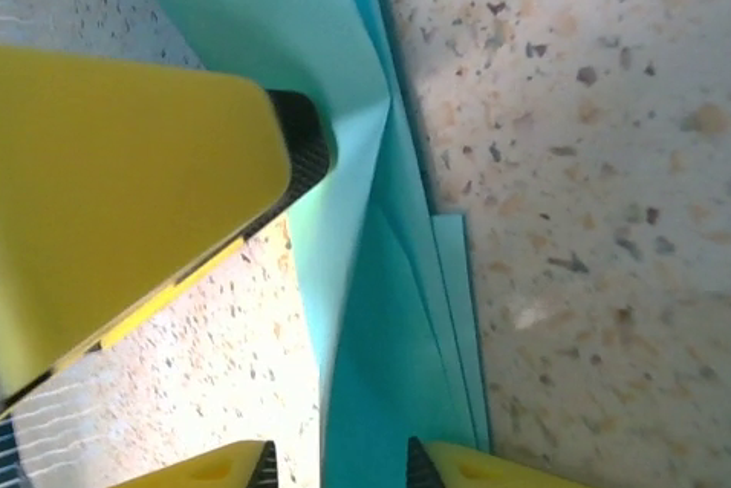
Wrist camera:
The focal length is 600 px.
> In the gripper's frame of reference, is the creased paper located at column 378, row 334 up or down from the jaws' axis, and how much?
Up by 0.5 inches
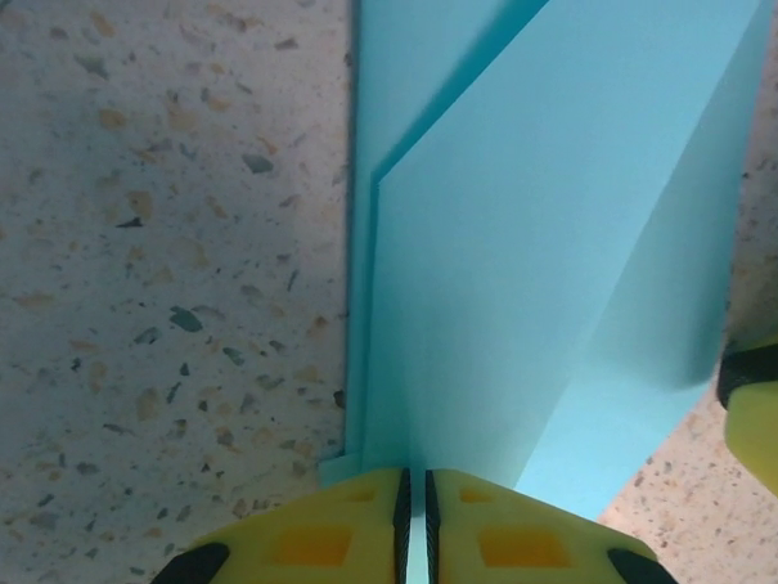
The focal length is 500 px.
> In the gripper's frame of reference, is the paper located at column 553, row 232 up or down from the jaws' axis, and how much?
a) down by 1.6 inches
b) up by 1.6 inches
b)
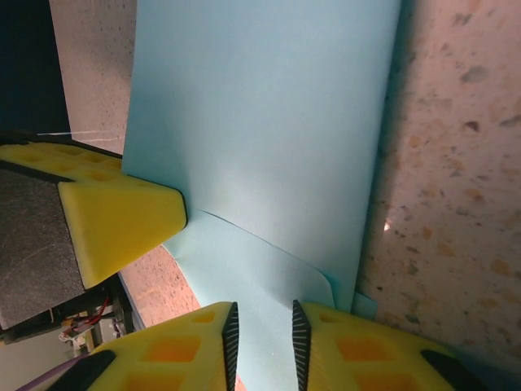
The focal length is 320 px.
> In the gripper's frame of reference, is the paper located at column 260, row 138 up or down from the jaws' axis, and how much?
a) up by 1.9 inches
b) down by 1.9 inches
a)
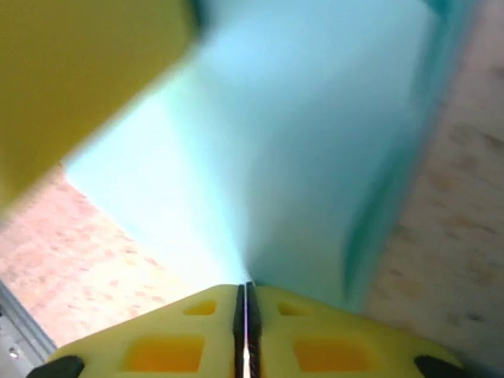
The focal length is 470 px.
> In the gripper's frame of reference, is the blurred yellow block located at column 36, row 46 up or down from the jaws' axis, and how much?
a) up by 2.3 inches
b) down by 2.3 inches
a)
